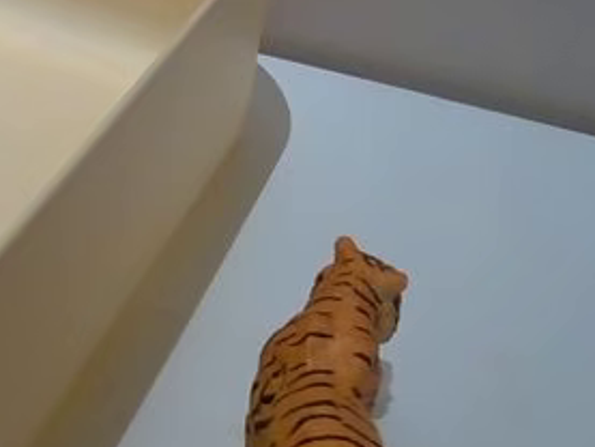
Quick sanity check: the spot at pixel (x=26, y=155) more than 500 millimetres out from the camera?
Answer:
No.
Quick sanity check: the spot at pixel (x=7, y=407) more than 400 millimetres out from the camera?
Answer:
No.
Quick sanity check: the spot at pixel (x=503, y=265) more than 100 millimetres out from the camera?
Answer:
Yes.
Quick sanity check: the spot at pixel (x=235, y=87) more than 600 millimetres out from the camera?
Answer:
No.
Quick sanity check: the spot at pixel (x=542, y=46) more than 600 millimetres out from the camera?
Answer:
No.
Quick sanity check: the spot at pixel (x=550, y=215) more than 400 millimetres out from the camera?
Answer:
No.
